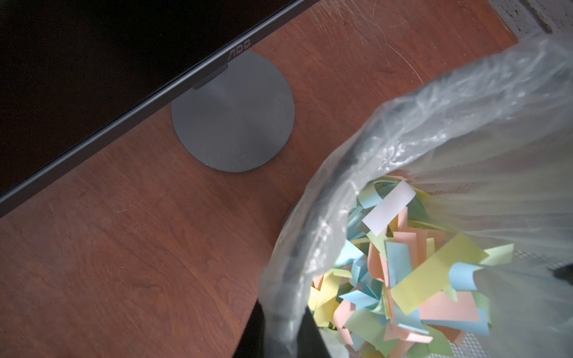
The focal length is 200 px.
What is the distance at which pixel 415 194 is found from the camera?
7.87 inches

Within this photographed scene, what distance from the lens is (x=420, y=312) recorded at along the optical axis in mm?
166

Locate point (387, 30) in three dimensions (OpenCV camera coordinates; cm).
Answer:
(19.2, -26.1, 36.8)

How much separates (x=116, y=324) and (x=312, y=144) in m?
0.378

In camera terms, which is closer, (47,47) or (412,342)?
(47,47)

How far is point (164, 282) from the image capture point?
29.2 cm

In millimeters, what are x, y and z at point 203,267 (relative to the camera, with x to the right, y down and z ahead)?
(-121, 120, 300)

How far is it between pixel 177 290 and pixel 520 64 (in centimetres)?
37.8

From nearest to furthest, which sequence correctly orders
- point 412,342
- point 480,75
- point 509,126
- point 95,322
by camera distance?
1. point 480,75
2. point 509,126
3. point 412,342
4. point 95,322

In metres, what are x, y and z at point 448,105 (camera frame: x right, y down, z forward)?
(0.066, -0.028, 0.080)

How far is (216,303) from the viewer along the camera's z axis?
29.8 centimetres

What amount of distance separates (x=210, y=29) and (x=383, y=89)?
32.1 centimetres

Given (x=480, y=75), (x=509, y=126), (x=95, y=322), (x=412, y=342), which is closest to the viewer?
(x=480, y=75)

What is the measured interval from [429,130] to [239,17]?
0.456 ft

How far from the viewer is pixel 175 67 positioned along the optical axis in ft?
0.450

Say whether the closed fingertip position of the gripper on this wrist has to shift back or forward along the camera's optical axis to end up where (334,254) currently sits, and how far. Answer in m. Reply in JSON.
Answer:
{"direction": "back", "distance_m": 0.017}

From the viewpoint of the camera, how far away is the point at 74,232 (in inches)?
11.19

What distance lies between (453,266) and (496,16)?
0.531 metres

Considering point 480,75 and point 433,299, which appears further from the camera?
point 433,299

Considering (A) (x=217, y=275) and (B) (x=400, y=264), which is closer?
(B) (x=400, y=264)

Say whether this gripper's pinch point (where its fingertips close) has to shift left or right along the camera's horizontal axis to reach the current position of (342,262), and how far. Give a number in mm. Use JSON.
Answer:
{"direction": "right", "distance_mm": 56}

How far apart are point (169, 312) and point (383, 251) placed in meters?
0.301

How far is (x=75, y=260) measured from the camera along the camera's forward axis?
0.281m

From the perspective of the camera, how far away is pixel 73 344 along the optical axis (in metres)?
0.271

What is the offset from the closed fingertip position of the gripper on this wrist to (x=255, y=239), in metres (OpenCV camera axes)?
(-0.044, 0.035, 0.217)

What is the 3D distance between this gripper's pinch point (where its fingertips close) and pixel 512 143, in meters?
0.141

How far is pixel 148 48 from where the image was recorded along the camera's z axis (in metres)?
0.125
